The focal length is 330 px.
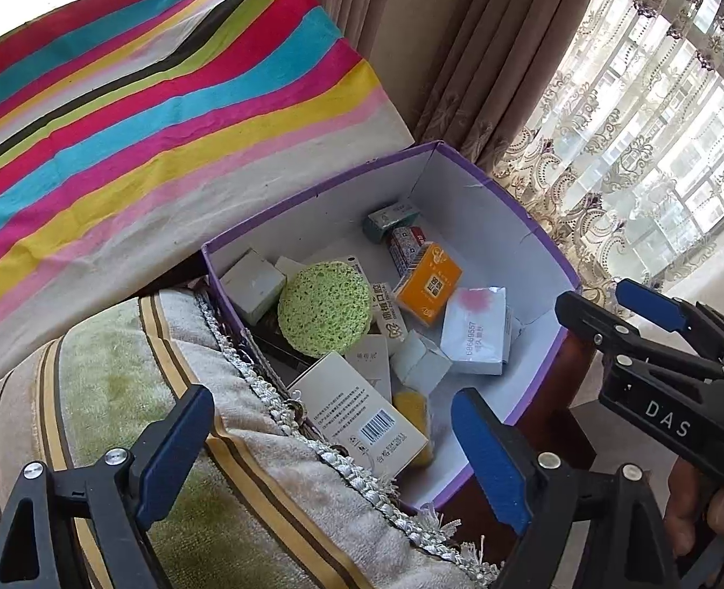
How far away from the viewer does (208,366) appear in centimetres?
14.0

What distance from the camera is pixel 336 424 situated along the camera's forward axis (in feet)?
0.69

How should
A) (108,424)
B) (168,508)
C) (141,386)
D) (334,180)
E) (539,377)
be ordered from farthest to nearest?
1. (334,180)
2. (539,377)
3. (141,386)
4. (108,424)
5. (168,508)

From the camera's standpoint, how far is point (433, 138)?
3.158ft

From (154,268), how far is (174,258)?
0.055ft

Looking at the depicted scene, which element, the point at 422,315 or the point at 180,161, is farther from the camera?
the point at 422,315

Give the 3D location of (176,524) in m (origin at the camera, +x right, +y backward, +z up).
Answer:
(-0.054, -0.070, -0.069)

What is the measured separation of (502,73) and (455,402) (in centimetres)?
90.5

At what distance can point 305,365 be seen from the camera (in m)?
0.27

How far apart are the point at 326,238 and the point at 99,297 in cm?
23.8

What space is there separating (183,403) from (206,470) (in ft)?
0.08

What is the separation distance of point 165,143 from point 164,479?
309mm

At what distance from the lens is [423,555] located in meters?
0.10

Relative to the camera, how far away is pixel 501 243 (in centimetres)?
37.4

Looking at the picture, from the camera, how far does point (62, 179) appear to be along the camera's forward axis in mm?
207

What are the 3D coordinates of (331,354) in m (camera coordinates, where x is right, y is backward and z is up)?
(-0.021, -0.232, -0.043)

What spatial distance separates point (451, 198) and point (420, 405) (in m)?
0.25

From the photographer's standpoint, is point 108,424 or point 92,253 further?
point 92,253

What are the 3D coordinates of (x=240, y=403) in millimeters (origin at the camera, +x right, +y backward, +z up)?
(-51, -129, -46)

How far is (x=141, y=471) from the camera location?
2.27 inches

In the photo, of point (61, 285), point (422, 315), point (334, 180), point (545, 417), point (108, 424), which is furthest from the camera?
point (545, 417)

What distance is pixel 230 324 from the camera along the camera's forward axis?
0.20m

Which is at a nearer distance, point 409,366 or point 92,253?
point 92,253
